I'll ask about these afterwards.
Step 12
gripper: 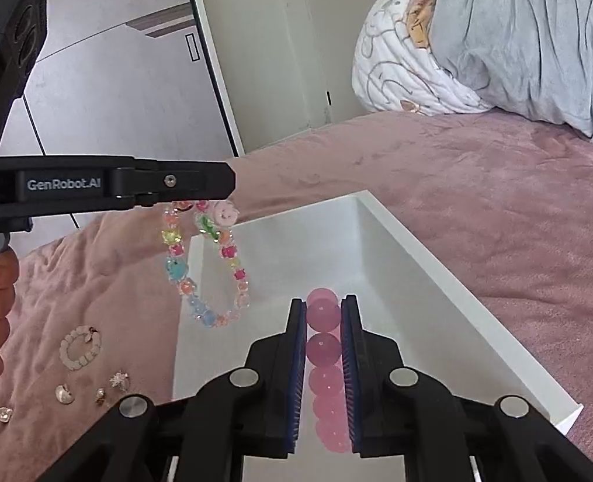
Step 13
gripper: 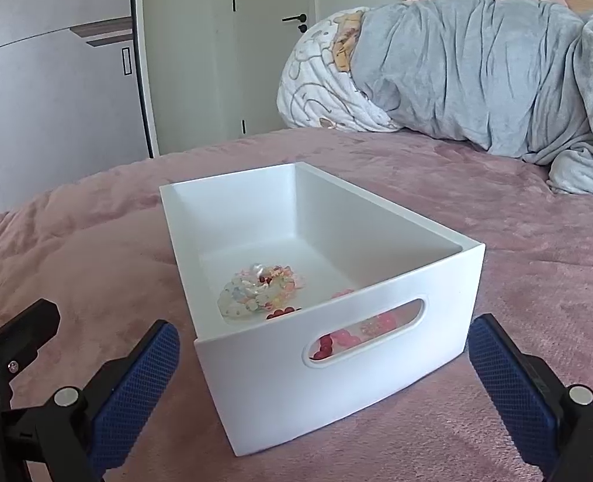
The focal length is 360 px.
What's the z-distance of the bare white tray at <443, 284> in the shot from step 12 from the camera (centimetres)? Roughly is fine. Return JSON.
{"result_cm": 21}
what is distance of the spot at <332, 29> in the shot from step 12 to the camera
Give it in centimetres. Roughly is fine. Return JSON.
{"result_cm": 204}
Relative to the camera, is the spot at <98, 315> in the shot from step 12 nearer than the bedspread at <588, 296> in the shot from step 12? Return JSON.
{"result": false}
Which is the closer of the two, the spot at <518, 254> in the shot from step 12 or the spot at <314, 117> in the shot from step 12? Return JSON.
{"result": "spot at <518, 254> in the shot from step 12"}
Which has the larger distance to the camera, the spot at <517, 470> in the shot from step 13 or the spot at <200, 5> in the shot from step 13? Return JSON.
{"result": "spot at <200, 5> in the shot from step 13"}
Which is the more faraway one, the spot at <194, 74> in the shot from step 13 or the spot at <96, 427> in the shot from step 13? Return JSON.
{"result": "spot at <194, 74> in the shot from step 13"}
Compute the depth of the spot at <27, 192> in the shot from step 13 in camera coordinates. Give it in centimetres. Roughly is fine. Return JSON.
{"result_cm": 135}
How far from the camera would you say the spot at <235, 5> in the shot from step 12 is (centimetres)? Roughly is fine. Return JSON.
{"result_cm": 195}
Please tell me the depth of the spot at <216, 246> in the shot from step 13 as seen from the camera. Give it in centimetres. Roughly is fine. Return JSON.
{"result_cm": 45}
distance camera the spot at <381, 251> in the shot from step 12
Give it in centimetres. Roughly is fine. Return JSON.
{"result_cm": 32}
